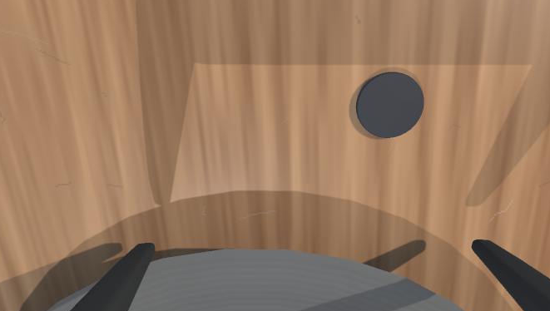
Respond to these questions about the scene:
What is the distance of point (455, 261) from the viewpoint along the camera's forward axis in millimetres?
138

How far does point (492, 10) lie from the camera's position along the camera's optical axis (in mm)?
109

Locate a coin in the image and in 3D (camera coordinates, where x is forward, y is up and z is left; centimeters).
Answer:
[389,105], at (11.6, 1.6, -3.7)

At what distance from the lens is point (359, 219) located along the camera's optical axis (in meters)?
0.13

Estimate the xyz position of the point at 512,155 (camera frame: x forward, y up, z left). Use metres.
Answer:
(0.124, 0.000, -0.082)

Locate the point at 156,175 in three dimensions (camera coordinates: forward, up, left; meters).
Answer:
(0.125, -0.007, 0.042)

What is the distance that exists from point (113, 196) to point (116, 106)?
0.03 meters

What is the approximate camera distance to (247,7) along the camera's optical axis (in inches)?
4.22

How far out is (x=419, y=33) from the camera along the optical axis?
0.11 metres

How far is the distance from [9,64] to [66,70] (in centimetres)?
1.8

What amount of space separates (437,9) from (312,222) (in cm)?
8.1

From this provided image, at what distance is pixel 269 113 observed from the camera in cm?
11.8

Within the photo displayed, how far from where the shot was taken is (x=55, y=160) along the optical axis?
0.402ft

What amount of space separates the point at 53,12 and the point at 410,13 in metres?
0.11

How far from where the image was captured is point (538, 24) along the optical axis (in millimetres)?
110
